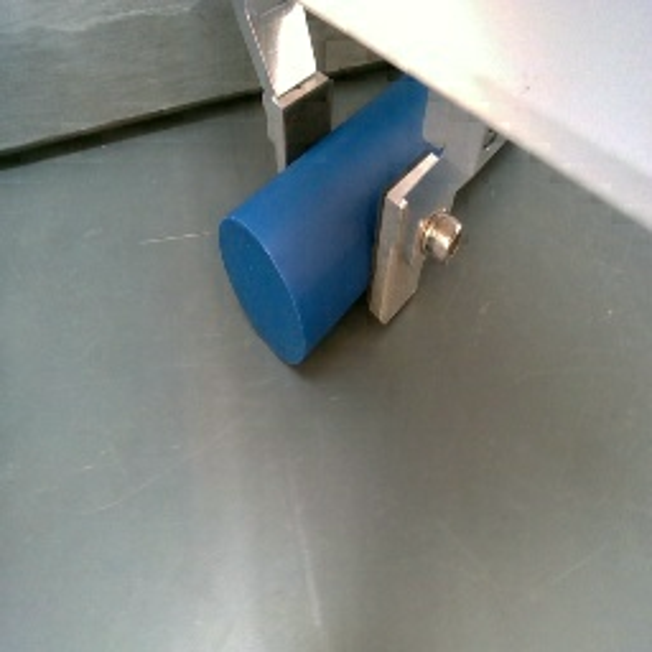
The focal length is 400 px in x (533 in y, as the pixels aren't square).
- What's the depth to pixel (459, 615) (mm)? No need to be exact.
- 97 mm
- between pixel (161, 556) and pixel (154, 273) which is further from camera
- pixel (154, 273)
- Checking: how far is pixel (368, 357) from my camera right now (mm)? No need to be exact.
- 134 mm
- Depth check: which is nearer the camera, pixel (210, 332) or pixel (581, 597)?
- pixel (581, 597)
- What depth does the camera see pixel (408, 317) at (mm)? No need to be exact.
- 142 mm
